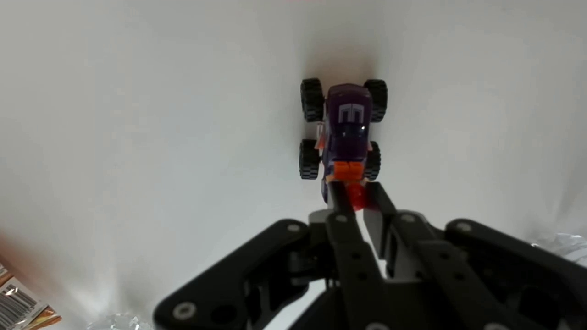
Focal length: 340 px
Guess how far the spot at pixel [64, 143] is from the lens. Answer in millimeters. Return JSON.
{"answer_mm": 230}

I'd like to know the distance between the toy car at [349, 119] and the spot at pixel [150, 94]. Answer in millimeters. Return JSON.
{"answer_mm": 133}

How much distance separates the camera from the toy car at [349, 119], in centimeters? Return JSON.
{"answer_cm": 18.8}

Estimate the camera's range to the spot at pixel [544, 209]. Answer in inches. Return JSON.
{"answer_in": 10.2}

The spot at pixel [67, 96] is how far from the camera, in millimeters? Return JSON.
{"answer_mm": 221}

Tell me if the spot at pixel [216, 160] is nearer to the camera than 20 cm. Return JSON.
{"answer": false}

